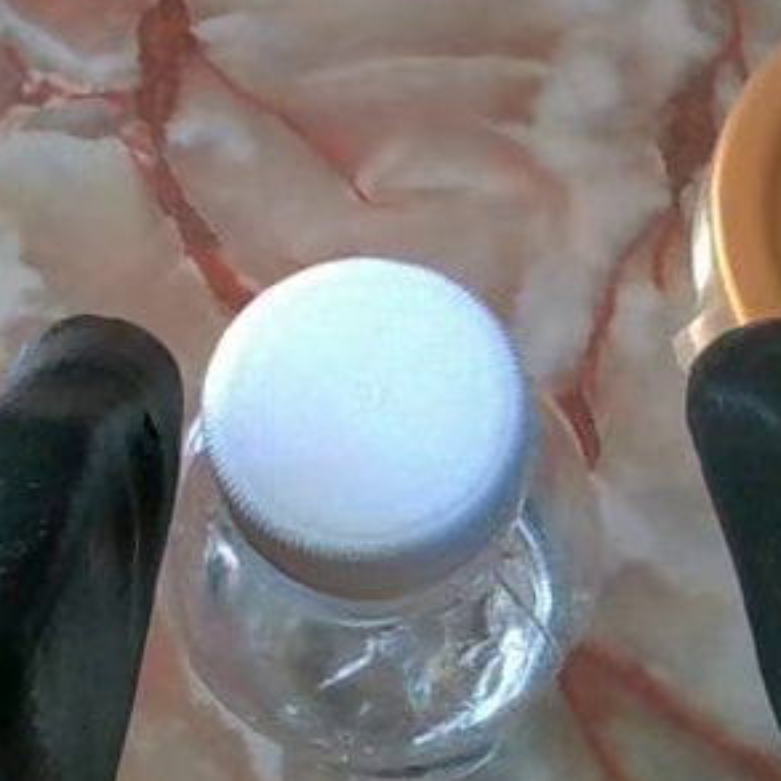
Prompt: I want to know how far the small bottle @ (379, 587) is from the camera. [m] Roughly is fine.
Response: 0.09 metres

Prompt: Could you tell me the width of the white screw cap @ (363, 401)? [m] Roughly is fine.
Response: 0.03 metres

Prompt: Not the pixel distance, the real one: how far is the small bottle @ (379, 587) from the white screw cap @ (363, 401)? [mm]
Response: 16 millimetres

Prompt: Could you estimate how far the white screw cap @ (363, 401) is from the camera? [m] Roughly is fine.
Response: 0.09 metres

